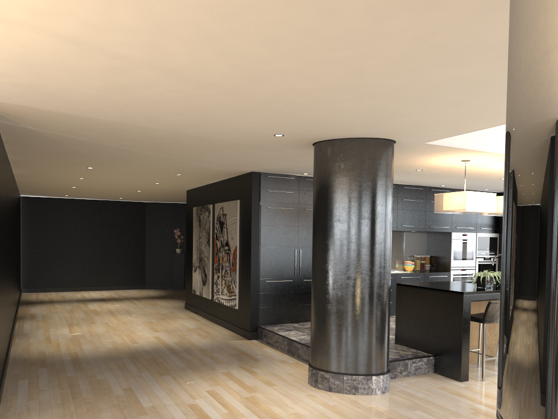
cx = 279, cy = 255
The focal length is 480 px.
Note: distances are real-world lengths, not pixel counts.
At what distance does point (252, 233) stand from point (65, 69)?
4.84 metres

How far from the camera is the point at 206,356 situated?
6720mm

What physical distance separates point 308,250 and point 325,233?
3018 millimetres

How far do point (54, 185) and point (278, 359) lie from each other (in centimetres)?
684

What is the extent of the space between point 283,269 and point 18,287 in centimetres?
720

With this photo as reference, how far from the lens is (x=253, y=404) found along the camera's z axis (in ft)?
15.8

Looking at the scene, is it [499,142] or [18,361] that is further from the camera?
[18,361]

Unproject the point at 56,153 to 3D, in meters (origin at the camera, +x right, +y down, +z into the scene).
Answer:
(-2.92, -1.35, 6.32)

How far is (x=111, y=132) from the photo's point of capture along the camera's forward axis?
5.00 meters

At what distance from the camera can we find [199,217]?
10091 mm

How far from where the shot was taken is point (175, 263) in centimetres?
1503

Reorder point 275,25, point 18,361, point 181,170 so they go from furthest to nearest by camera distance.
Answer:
point 181,170 → point 18,361 → point 275,25

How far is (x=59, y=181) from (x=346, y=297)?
711cm

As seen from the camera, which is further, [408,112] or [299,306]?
[299,306]

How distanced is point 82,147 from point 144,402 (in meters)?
3.16

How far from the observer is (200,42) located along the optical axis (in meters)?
2.65

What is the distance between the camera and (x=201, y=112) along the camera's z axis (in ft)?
13.6

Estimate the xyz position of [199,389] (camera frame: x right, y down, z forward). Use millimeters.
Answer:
(-871, 1463, 5251)

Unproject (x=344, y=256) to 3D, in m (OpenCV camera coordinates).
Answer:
(0.70, 0.01, 5.15)

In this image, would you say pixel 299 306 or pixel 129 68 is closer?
pixel 129 68

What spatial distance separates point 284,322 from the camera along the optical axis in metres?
8.13

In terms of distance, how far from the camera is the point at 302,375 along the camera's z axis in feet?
19.3

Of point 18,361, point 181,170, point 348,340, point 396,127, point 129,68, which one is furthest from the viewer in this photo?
point 181,170
